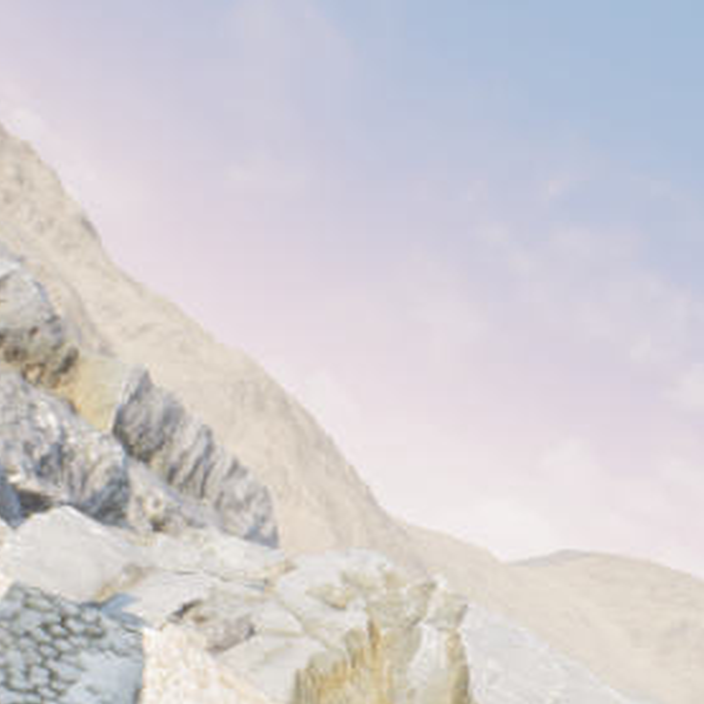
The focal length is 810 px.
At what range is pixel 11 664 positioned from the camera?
1542 cm

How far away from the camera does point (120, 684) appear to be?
48.9 ft

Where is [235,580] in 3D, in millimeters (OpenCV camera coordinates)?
(-3318, 7045, 24913)

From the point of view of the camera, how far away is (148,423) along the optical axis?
3907 cm

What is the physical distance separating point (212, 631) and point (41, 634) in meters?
3.21

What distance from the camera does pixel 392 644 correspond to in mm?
19674

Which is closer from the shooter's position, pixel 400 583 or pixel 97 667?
pixel 97 667

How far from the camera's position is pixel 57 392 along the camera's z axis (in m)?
39.1

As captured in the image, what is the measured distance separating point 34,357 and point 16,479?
12287 millimetres

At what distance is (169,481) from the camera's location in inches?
1567

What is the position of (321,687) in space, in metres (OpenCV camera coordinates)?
(-0.57, 7.24, 17.05)

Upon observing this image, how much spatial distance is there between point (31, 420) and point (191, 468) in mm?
12426

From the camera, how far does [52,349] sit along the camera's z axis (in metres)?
38.9

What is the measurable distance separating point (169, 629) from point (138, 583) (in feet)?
17.7

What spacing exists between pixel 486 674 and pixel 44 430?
1946 cm

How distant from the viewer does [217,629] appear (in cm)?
1736

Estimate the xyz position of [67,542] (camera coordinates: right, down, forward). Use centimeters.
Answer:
(-626, 453, 1976)

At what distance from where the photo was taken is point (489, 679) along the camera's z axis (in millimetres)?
16267

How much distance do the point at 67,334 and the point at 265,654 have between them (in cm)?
2539
